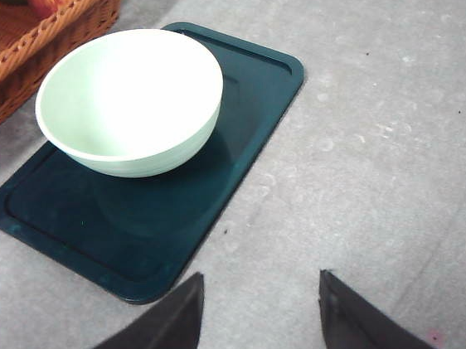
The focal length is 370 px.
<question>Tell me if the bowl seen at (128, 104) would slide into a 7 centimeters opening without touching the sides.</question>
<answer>No</answer>
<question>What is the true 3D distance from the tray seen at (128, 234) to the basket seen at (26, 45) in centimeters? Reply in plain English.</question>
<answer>The vector from the tray seen at (128, 234) to the basket seen at (26, 45) has a length of 18.0 centimeters.</answer>
